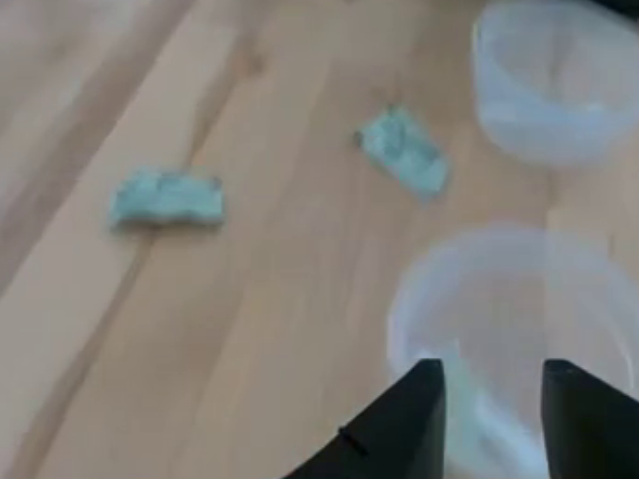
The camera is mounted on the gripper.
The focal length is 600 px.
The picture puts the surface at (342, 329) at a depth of 26.9 cm.
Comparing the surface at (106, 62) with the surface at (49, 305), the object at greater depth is the surface at (106, 62).
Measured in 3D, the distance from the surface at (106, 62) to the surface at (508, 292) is 26.0 cm.
